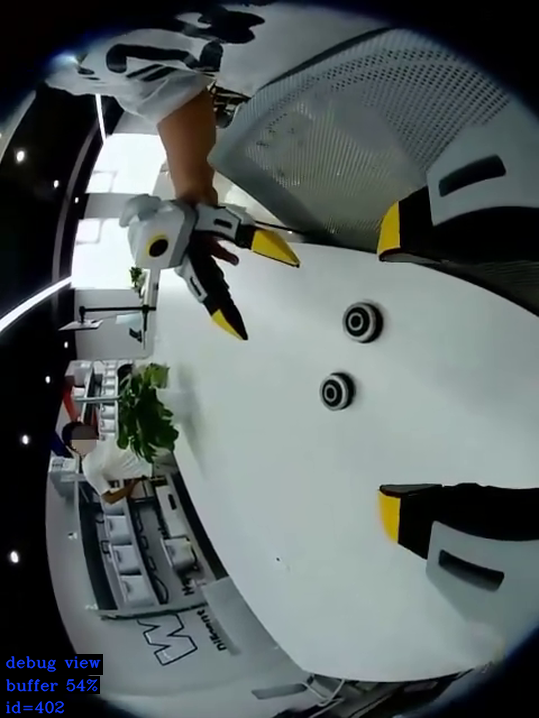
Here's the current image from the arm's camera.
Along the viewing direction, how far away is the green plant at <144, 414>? 73.4cm
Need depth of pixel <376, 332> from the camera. 23.2cm
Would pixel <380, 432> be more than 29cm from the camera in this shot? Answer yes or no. no
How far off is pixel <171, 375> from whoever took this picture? 114.4cm
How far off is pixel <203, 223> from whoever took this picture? 21.5cm
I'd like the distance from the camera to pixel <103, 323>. 427.1cm
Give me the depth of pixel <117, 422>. 268.2cm
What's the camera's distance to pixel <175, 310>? 103.8cm
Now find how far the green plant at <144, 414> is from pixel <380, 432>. 76.4cm
